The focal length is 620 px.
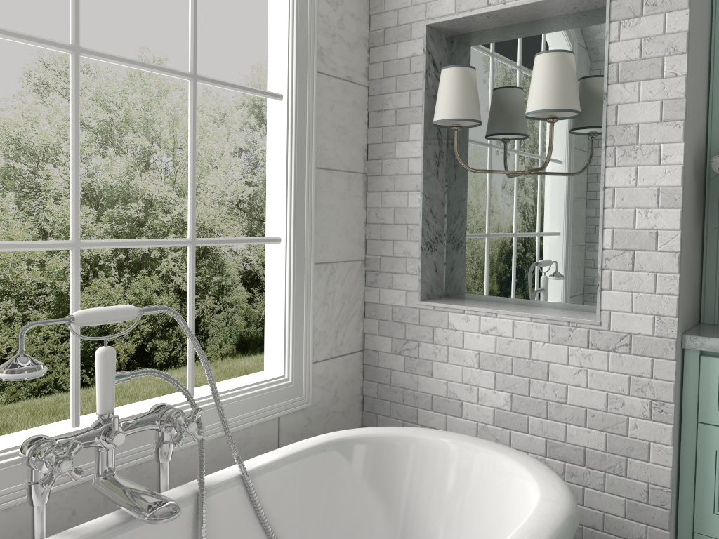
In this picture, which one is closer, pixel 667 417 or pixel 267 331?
pixel 667 417

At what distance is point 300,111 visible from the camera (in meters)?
2.29

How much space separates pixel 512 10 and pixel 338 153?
830 mm

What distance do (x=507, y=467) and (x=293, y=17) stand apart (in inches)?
66.5

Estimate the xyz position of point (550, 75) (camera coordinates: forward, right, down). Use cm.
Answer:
(203, 62, -55)

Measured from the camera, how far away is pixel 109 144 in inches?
282

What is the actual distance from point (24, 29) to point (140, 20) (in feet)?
4.57

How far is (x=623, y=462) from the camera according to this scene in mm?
2015

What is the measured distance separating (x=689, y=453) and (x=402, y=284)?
1.15 metres

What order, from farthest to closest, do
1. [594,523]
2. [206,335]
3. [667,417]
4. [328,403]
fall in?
[206,335] > [328,403] > [594,523] > [667,417]

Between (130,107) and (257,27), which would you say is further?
(257,27)

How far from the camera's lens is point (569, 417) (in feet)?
6.95

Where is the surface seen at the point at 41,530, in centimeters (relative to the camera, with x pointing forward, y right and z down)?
(143, -73, 66)

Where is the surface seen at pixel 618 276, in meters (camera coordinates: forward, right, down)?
(2.01, 0.84, 0.11)

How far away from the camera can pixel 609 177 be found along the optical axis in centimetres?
202

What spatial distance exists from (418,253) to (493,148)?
0.51 m

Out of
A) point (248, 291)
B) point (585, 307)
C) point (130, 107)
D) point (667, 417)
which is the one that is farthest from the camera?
point (248, 291)

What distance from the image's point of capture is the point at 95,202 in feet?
23.1

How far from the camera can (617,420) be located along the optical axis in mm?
2024

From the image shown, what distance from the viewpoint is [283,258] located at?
2.28m

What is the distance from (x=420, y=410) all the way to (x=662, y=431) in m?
0.89

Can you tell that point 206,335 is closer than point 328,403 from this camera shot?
No

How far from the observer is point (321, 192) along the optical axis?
2.41 metres
